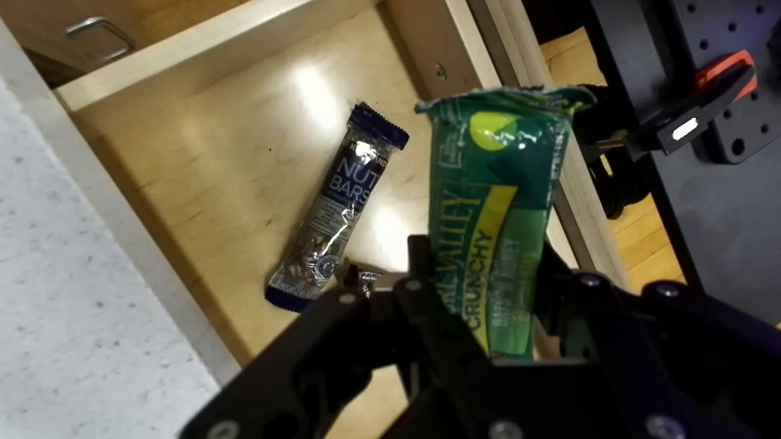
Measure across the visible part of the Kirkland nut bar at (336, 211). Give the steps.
True size ≈ 15.7 cm
Edge pixels: (288, 309), (383, 118)
Apparent size = √((383 − 288)² + (309 − 118)²) = 213 px
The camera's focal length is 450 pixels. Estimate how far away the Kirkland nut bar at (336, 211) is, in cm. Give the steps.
Distance from the camera = focal length × true size ÷ apparent size = 450 × 15.7 ÷ 213 = 33.2 cm
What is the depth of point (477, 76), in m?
0.26
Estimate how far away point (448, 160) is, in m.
0.14
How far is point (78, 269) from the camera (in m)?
0.17
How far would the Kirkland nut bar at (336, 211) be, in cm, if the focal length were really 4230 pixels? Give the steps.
Distance from the camera = focal length × true size ÷ apparent size = 4230 × 15.7 ÷ 213 = 311.8 cm
